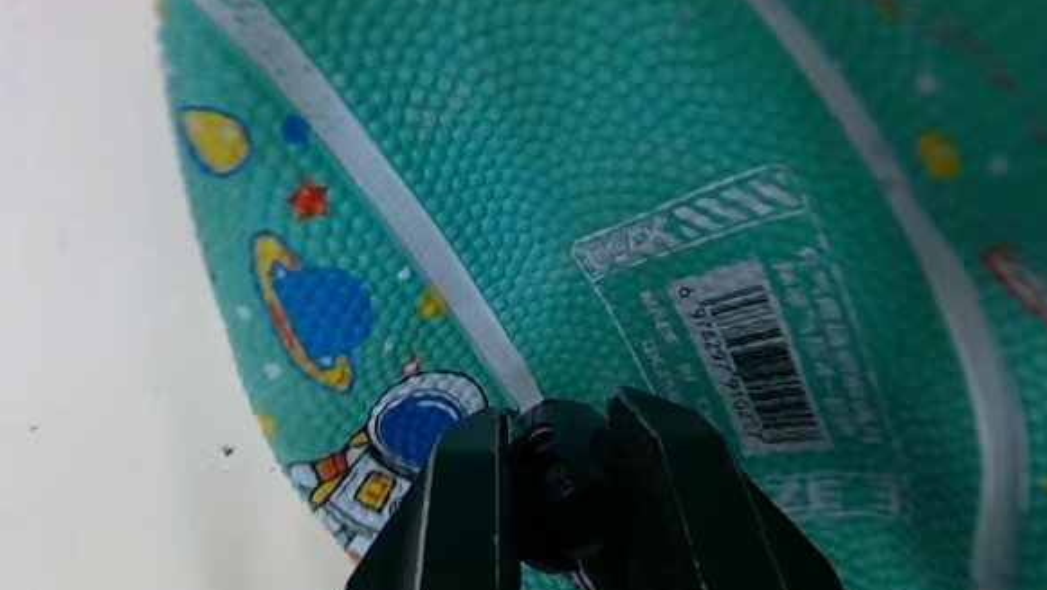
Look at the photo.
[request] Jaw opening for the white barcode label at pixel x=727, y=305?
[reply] 11 mm
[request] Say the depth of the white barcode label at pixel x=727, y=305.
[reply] 87 mm
